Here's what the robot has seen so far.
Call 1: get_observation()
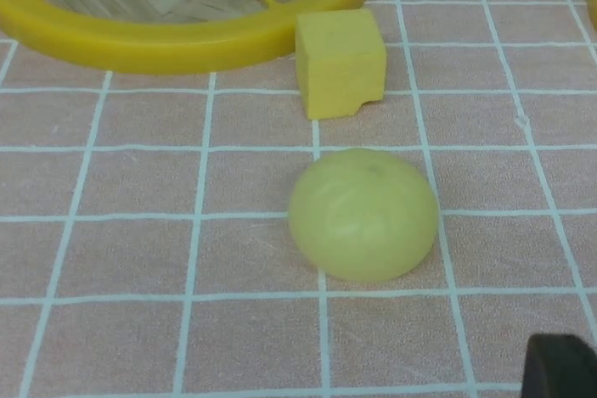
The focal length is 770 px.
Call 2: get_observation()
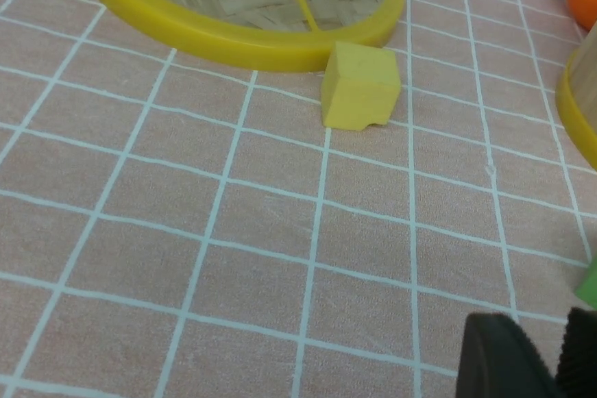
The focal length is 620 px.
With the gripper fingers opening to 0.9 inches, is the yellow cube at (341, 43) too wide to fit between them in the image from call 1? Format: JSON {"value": true}
